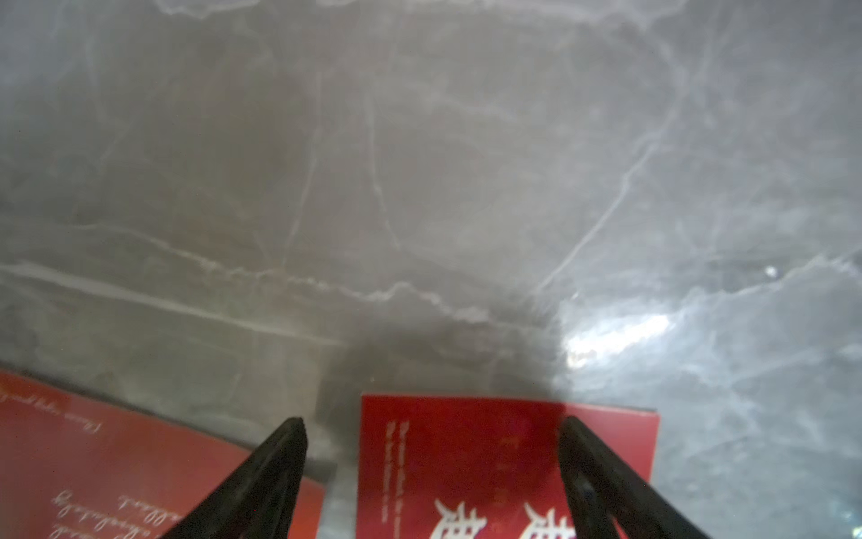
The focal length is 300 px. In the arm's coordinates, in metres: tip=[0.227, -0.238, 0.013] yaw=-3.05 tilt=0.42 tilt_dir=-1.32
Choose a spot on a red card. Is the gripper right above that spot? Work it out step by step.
Red card: pixel (459, 468)
Spot straight below the gripper: (430, 427)
Offset right in the image ≈ 0.010 m
Offset up in the image ≈ -0.013 m
Image right, in the arm's axes = (cos(yaw), sin(yaw)) = (cos(-3.05), sin(-3.05)) = (-0.996, -0.091)
Image up, in the arm's axes = (-sin(yaw), cos(yaw)) = (0.091, -0.996)
Move = offset right × image right + offset up × image up = 0.010 × (-0.996, -0.091) + (-0.013) × (0.091, -0.996) = (-0.011, 0.012) m
Target = tip + move = (0.227, -0.238) + (-0.011, 0.012) = (0.216, -0.226) m
Distance to move = √((-0.011)² + 0.012²) = 0.016 m
Lined up (within 0.02 m)? 0.016 < 0.02, so yes
